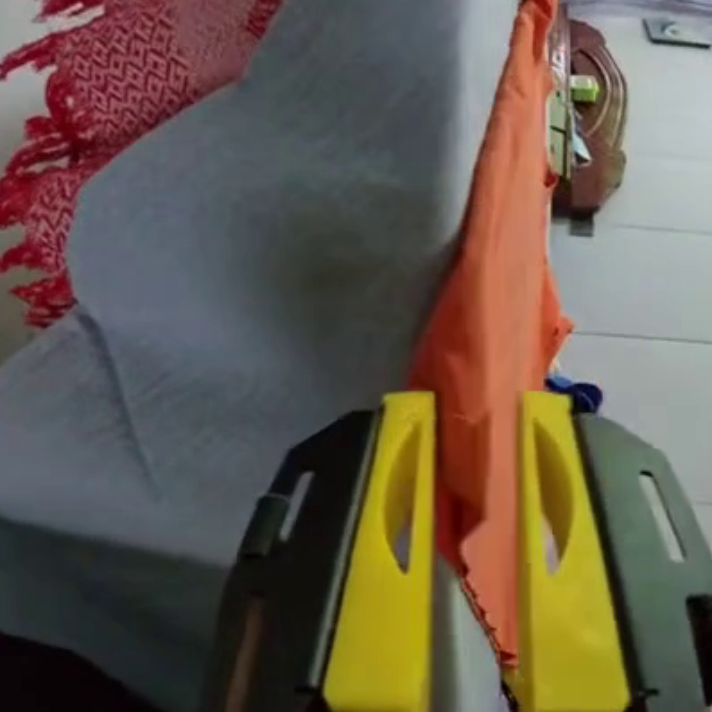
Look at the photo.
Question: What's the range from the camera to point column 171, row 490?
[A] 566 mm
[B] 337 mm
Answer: [B]

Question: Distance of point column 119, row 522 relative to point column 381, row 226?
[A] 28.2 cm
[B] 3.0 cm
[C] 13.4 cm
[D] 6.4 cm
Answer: [A]

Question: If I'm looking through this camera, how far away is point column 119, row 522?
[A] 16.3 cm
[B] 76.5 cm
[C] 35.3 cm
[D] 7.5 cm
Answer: [C]

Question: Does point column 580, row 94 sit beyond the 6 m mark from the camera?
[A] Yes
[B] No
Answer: [B]

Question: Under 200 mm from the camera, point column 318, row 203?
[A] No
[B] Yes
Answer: [A]

